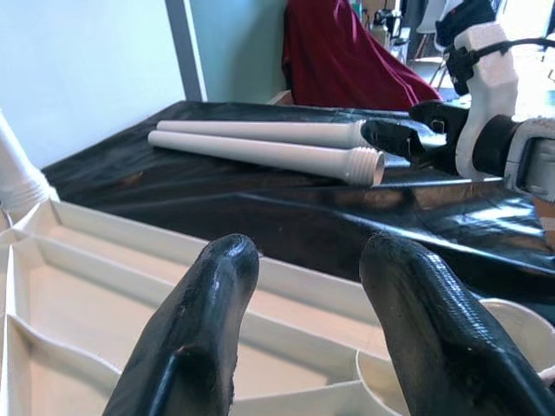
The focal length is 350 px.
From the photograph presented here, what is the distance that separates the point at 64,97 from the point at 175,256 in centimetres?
46.6

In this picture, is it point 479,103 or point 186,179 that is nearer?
point 479,103

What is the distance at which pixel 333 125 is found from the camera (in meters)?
0.500

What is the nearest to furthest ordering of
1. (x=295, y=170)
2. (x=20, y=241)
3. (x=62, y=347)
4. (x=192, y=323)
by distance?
(x=192, y=323), (x=62, y=347), (x=20, y=241), (x=295, y=170)

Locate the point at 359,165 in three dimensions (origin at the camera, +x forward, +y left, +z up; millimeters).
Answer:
(389, -87, 47)

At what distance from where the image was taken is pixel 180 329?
0.204 feet

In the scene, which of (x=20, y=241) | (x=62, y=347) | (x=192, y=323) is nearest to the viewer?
(x=192, y=323)

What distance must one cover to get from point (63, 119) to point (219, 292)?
0.650 m

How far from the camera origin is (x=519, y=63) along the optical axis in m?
0.309

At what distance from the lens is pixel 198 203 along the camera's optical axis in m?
0.394

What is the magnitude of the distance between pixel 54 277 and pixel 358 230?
263 millimetres

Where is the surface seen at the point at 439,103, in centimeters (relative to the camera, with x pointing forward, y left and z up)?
(34.2, -15.5, 10.1)

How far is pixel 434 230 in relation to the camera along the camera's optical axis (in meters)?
0.330

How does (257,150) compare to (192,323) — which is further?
(257,150)

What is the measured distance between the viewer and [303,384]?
0.194m

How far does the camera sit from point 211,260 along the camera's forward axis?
0.264ft

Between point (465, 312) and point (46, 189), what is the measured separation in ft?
1.252

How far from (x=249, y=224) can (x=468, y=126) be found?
8.59 inches

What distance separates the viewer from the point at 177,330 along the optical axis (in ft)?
0.203

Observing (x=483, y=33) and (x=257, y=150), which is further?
(x=257, y=150)

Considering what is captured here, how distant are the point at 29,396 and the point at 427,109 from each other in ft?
1.266

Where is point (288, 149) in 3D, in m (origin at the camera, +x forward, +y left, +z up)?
(0.435, -0.010, 0.071)

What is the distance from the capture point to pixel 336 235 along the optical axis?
12.92 inches
